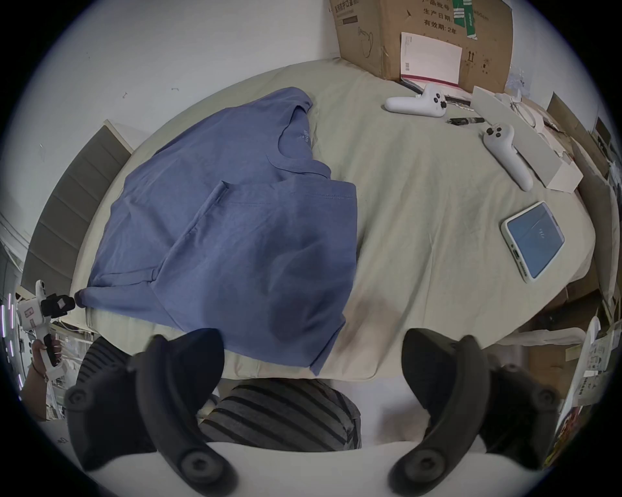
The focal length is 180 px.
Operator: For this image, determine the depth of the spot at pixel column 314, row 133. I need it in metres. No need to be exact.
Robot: Maybe 0.24 metres.
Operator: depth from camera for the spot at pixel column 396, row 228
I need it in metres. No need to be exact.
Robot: Around 0.15 metres.
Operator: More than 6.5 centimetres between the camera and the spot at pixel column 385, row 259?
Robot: Yes.
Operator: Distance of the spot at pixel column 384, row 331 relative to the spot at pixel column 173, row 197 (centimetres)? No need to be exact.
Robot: Just about 34 centimetres.
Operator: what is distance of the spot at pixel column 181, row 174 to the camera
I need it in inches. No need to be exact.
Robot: Around 11 inches.
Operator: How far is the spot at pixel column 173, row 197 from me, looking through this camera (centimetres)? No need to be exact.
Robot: I'd estimate 24 centimetres.
